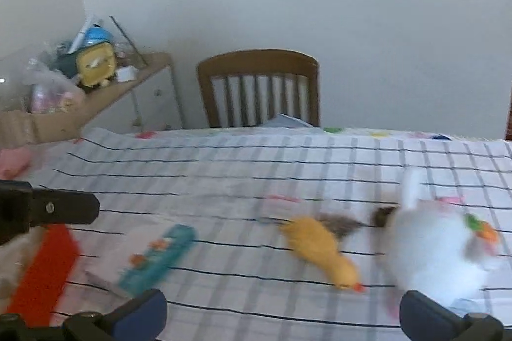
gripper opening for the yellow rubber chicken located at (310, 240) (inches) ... 1.2
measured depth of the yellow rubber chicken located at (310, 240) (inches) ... 14.4
